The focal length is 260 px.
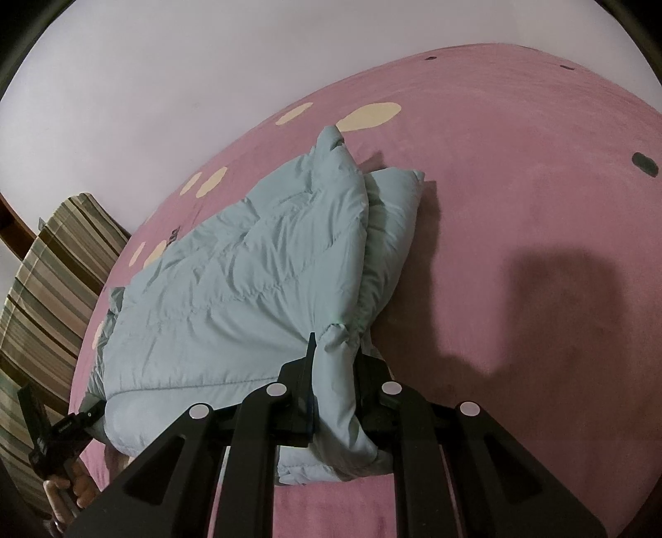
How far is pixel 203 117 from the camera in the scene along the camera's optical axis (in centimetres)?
53.3

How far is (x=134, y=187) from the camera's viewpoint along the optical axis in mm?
678

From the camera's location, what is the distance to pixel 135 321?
0.248 meters

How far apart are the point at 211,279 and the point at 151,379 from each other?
0.116m

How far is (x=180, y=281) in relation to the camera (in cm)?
22.4

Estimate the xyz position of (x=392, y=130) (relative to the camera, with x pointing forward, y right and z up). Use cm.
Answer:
(25.2, 6.9, 17.0)

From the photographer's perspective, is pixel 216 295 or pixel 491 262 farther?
pixel 216 295

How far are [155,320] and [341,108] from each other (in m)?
0.422

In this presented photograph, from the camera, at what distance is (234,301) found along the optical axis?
16.9cm

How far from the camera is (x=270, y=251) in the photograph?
0.174 meters

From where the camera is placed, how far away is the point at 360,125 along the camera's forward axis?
0.296 m

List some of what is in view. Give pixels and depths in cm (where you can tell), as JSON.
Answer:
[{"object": "pale wall", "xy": [165, 82]}, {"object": "jacket", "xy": [248, 290], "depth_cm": 16.7}]

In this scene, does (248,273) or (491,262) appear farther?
(248,273)

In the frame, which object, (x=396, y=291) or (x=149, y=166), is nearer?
(x=396, y=291)

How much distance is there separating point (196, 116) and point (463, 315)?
30.11 inches

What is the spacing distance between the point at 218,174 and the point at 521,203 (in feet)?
1.808

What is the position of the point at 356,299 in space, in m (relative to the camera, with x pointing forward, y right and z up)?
(0.110, 0.010, -0.009)

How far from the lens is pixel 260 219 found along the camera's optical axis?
21.0 centimetres
